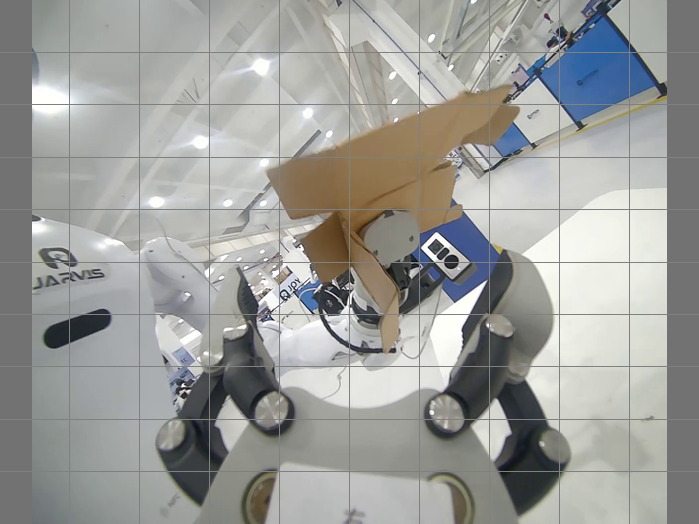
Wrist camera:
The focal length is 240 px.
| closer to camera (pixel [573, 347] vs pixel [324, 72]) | pixel [573, 347] |
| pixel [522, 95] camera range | 418 centimetres |
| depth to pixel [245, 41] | 303 centimetres |
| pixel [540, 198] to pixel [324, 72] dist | 419 centimetres |
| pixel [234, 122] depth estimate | 399 centimetres |
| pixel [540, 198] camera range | 272 centimetres |
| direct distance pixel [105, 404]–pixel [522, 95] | 594 centimetres |
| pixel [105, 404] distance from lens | 23 centimetres |
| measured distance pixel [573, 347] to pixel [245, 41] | 439 centimetres |
